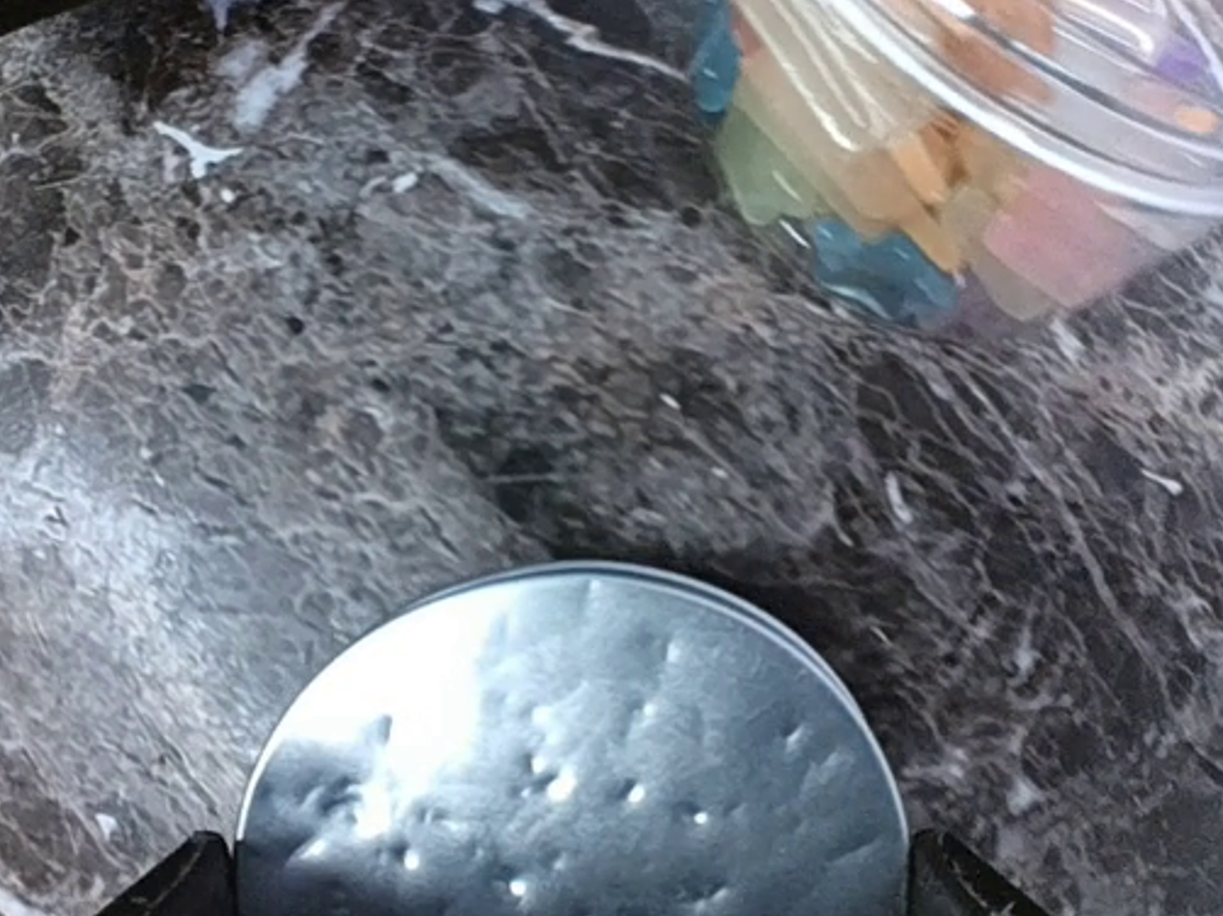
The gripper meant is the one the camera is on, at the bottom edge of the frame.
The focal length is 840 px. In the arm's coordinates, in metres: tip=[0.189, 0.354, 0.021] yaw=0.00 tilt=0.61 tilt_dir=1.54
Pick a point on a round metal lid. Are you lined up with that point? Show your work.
Round metal lid: at (576, 805)
Going straight down, the gripper lands at: (567, 888)
Gap right in the image: about 0.001 m
Gap up in the image: about 0.014 m
Image right, in the arm's axes = (cos(yaw), sin(yaw)) = (cos(0.00), sin(0.00)) = (1.000, 0.000)
Image up, in the arm's axes = (-sin(yaw), cos(yaw)) = (0.000, 1.000)
Move = gap right * image right + gap up * image up = 0.001 * (1.000, 0.000) + 0.014 * (0.000, 1.000) = (0.001, 0.014) m
New position = tip + move = (0.189, 0.354) + (0.001, 0.014) = (0.190, 0.368) m
Length of the move = sqrt(0.001^2 + 0.014^2) = 0.014 m
Lined up (within 0.02 m)? 0.014 < 0.02, so yes
